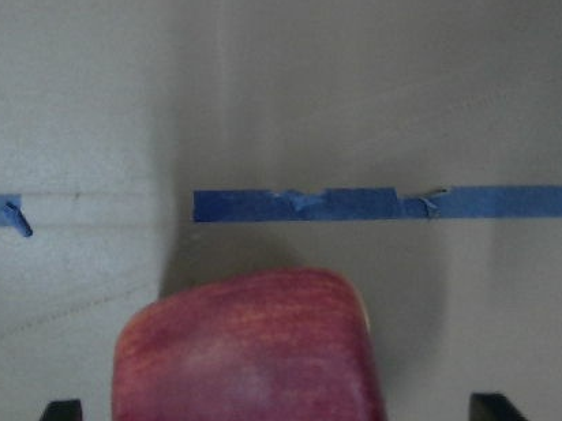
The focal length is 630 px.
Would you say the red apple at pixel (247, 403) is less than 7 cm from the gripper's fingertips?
Yes.

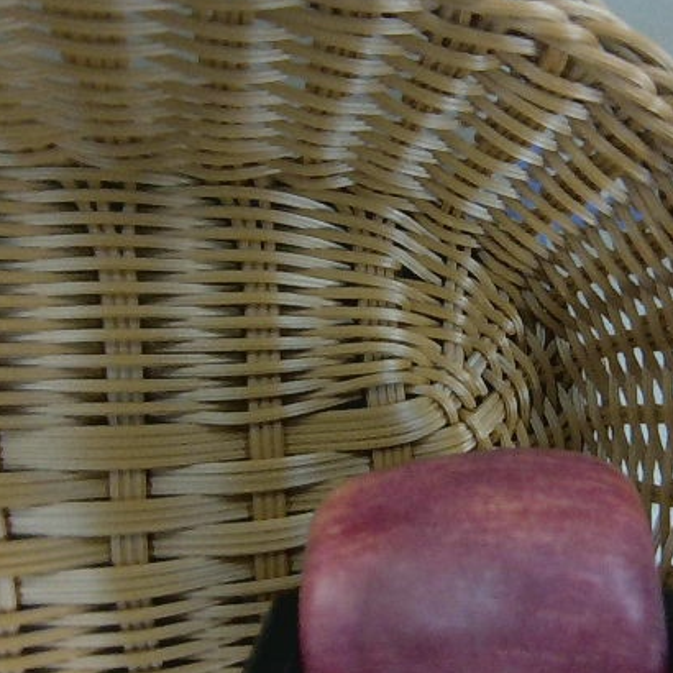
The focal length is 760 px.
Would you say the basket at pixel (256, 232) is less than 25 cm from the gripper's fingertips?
Yes.

